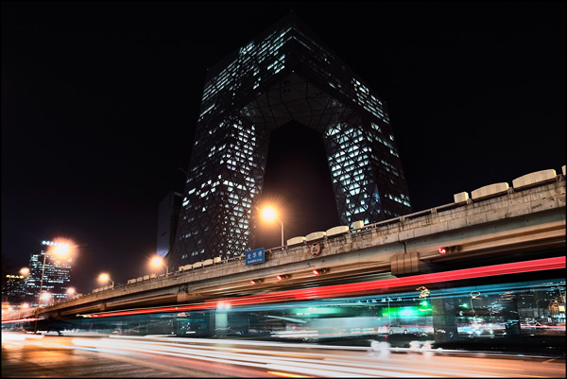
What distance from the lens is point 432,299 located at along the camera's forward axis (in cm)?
2491

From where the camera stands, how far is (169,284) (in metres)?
42.1

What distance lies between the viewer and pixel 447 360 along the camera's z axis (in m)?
14.3

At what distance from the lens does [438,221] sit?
20734mm

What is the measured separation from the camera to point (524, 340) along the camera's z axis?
2439 centimetres

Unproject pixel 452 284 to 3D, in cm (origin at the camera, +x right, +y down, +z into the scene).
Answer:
(1038, 581, 2239)

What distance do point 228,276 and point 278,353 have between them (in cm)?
1767

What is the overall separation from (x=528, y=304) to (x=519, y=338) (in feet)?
26.9

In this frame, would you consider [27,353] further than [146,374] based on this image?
Yes

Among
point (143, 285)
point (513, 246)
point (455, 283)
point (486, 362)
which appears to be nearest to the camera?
point (486, 362)

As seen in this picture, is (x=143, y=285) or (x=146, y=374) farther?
(x=143, y=285)

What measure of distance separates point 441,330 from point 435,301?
72.1 inches

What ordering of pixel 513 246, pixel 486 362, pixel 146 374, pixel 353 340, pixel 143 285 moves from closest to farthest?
pixel 146 374, pixel 486 362, pixel 513 246, pixel 353 340, pixel 143 285

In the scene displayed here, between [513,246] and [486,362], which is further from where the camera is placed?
[513,246]

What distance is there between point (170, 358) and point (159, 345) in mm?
8942

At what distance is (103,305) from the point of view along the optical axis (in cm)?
6238

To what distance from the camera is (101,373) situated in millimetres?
11586

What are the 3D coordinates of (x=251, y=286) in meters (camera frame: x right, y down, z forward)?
(-2.95, 9.06, 33.88)

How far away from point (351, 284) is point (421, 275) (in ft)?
13.5

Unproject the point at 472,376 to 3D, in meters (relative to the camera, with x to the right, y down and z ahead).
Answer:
(5.26, 5.22, 10.16)

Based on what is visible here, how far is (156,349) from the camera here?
70.1 ft

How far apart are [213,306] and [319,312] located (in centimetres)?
987

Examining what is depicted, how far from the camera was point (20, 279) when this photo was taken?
173 feet
